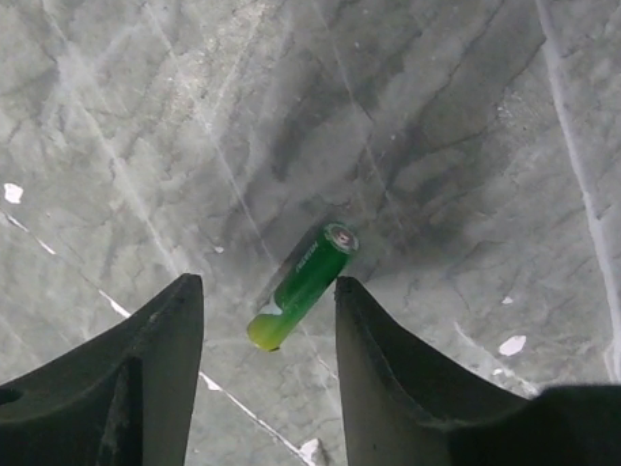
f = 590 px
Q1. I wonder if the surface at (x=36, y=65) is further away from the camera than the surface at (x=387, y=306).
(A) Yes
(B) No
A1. B

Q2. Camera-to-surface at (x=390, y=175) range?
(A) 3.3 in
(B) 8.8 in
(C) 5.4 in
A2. C

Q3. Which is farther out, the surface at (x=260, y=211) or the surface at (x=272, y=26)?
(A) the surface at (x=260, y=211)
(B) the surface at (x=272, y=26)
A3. A

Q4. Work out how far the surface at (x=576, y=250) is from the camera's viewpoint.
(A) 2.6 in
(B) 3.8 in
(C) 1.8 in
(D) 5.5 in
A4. D

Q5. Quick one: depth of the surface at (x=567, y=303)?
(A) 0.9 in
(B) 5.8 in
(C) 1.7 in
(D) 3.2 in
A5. B

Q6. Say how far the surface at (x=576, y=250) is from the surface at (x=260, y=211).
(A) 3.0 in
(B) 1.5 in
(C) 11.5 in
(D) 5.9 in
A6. A

